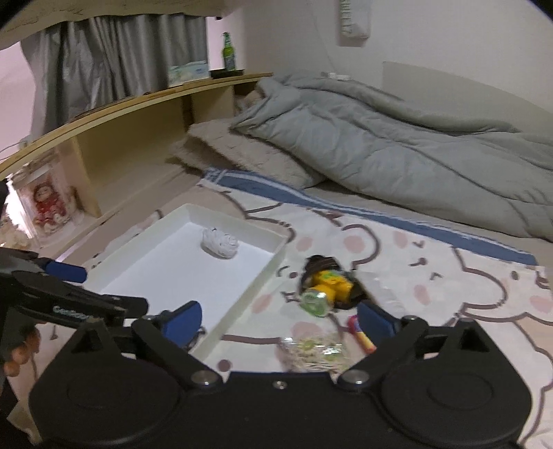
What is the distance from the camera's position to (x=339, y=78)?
869 millimetres

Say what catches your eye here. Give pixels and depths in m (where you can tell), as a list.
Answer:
- yellow headlamp (328,285): 0.398 m
- red box (361,333)
- tray (262,272): 0.427 m

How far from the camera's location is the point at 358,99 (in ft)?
2.624

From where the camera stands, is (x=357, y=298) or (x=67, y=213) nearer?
(x=357, y=298)

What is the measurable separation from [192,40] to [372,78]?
0.897 metres

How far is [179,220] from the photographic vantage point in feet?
1.882

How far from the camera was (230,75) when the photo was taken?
955 mm

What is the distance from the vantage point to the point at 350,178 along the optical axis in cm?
68.8

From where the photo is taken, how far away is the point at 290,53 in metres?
1.030

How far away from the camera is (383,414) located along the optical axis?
4.3cm

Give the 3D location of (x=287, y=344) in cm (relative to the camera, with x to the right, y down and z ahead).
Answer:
(0.8, 15.0, 35.2)

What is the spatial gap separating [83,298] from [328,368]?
27.4cm

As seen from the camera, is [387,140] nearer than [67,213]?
No

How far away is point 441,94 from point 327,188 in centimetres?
71.9

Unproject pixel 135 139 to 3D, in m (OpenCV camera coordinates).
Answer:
(-0.588, -0.408, 0.856)

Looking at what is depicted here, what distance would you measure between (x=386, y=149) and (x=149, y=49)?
1043 millimetres

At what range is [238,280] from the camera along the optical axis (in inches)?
18.19

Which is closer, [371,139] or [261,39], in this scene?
[371,139]
